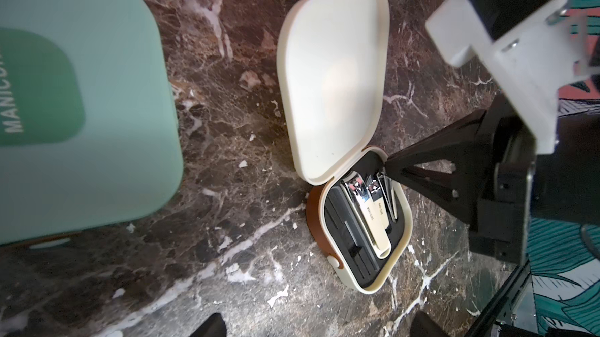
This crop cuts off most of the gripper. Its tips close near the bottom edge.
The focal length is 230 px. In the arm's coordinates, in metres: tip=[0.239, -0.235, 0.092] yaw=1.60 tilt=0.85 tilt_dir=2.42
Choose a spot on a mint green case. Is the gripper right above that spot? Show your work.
Mint green case: at (91, 161)
Where the gripper would land: (247, 285)
Offset right in the image ≈ -0.079 m
Offset up in the image ≈ 0.063 m
Image right, in the arm's axes = (cos(yaw), sin(yaw)) = (cos(1.60), sin(1.60)) = (-0.029, 1.000)
Image up, in the arm's axes = (-sin(yaw), cos(yaw)) = (-1.000, -0.029)
Move = offset right × image right + offset up × image up = -0.079 × (-0.029, 1.000) + 0.063 × (-1.000, -0.029) = (-0.061, -0.081) m
Goal = tip + move = (0.239, -0.235) + (-0.061, -0.081) = (0.178, -0.316) m
Distance to move = √((-0.061)² + (-0.081)²) = 0.101 m
Lined up (within 0.02 m)? 0.101 ≥ 0.02, so no
